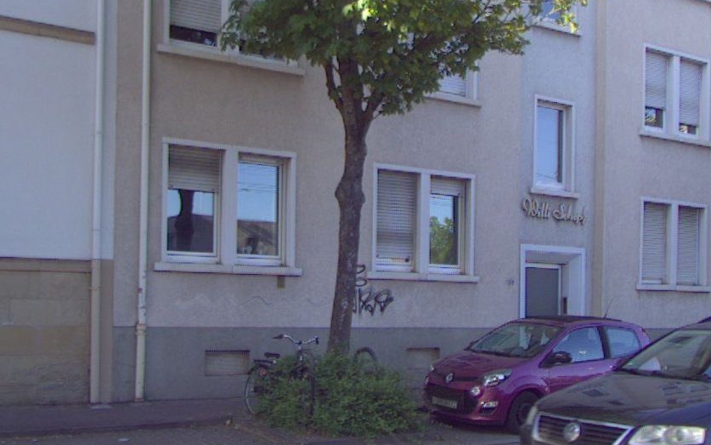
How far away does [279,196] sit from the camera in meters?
13.4

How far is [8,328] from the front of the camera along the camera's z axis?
10740 millimetres

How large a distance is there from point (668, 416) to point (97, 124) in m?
8.49

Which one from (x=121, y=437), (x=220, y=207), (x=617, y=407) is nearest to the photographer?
(x=617, y=407)

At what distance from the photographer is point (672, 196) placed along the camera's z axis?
18825 mm

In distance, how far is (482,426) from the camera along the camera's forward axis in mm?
10962

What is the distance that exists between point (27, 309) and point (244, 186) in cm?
564

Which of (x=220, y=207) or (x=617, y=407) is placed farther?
(x=220, y=207)

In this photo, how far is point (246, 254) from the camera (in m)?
13.0

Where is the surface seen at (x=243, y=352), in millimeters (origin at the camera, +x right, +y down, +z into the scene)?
(-1752, 1933, 12796)

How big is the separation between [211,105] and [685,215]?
38.4 ft

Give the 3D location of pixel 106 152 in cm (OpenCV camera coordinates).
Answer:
(-353, -94, 1171)

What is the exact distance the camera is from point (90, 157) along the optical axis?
37.6 feet

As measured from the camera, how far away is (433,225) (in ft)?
51.6

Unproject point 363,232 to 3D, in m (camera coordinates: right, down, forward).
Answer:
(0.11, 0.17, 14.14)

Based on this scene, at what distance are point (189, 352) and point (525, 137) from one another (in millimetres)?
8091

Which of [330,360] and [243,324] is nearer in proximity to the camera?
[330,360]

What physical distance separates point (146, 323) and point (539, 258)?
8.64 meters

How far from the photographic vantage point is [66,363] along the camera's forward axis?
1114 centimetres

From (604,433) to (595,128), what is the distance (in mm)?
12072

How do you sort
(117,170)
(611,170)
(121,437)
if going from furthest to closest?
(611,170)
(117,170)
(121,437)

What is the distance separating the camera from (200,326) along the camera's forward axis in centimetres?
1233

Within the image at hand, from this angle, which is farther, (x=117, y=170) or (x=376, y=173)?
(x=376, y=173)
